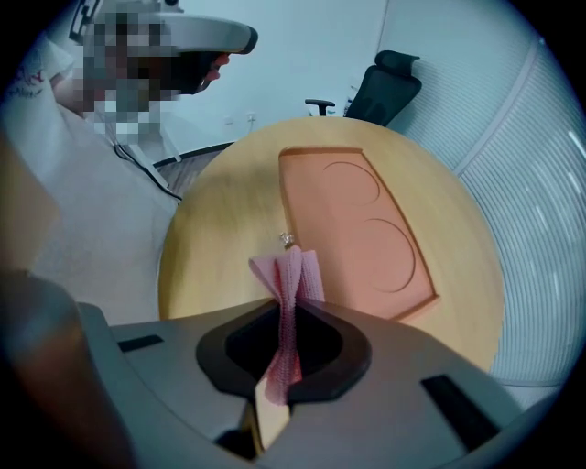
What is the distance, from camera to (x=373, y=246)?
0.14 meters

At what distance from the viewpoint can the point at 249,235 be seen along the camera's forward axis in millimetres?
219

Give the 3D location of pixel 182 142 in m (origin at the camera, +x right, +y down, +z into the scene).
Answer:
(-1.443, -1.175, 1.354)

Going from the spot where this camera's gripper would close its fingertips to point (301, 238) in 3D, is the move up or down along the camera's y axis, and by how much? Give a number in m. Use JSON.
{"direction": "up", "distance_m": 0.045}

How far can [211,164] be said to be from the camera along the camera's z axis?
0.30 m

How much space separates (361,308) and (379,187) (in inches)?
6.45

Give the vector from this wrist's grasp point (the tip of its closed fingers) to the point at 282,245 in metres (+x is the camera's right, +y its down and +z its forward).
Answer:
(-0.008, -0.032, 0.106)

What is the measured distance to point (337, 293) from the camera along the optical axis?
0.389 feet

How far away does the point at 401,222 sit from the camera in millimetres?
152

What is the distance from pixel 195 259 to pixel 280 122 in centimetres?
48.9

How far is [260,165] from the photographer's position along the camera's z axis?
11.71 inches

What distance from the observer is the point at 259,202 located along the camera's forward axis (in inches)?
9.79

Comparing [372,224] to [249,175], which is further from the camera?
[249,175]

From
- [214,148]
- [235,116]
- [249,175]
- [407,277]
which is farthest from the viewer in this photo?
[214,148]

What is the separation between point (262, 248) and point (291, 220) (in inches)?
3.20

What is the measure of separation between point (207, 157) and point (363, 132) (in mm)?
1872

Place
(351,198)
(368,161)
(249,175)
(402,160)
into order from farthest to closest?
1. (402,160)
2. (249,175)
3. (368,161)
4. (351,198)

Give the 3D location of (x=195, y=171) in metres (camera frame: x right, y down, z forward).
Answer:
(-1.161, -0.718, 1.395)

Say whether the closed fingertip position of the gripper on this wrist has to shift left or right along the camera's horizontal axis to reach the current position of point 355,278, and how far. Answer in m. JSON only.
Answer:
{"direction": "right", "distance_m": 0.069}

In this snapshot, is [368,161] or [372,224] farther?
[368,161]

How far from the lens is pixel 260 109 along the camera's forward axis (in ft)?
4.03

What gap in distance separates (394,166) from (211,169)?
485 mm

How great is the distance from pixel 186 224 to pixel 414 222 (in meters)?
0.46

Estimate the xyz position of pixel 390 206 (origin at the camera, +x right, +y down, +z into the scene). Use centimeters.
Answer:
(13.3, -3.4, 16.3)

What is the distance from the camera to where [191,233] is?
21.9 centimetres

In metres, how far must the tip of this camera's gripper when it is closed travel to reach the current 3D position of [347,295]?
0.06

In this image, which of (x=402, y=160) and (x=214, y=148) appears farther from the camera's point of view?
(x=214, y=148)
